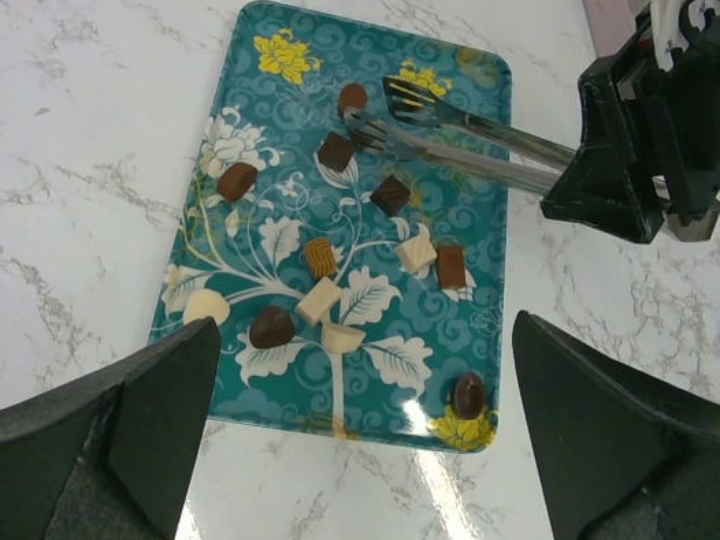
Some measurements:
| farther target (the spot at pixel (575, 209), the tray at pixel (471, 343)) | The tray at pixel (471, 343) |
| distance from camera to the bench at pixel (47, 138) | 43.8 centimeters |
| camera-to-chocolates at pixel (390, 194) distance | 44.9 centimeters |
